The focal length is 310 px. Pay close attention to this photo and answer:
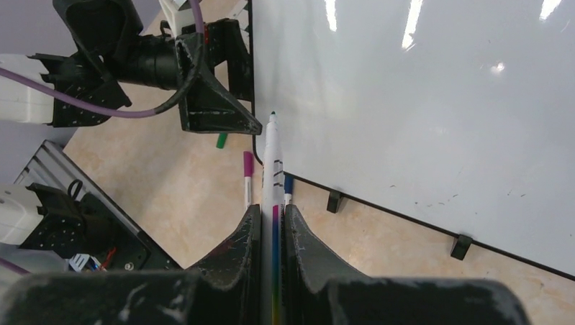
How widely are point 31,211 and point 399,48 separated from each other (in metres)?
0.47

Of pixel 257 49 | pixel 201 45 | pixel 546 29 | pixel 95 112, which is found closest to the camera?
pixel 546 29

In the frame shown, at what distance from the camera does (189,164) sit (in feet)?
1.72

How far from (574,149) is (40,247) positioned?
23.42 inches

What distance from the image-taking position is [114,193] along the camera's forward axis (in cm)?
56.4

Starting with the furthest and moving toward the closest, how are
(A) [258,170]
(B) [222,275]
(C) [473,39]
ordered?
(A) [258,170], (C) [473,39], (B) [222,275]

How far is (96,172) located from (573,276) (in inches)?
28.06

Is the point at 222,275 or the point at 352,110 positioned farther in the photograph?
the point at 352,110

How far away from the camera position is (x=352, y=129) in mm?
372

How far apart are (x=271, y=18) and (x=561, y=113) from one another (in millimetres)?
291

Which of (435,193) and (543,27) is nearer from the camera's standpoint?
(543,27)

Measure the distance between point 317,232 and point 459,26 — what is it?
0.926ft

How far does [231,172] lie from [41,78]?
0.26 meters

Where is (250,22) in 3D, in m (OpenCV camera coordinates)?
(-0.044, -0.164, 0.366)

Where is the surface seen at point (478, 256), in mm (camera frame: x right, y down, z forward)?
(218, 107, 351)

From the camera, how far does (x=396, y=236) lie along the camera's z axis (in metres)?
0.39

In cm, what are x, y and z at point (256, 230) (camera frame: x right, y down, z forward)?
(-1.0, 2.3, 10.4)

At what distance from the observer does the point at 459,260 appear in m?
0.36

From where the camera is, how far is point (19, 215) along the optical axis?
1.212ft

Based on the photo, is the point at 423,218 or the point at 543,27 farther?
the point at 423,218

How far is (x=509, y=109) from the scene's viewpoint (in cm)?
26.6

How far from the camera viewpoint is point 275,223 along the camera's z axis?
11.4 cm

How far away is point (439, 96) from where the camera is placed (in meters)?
0.30
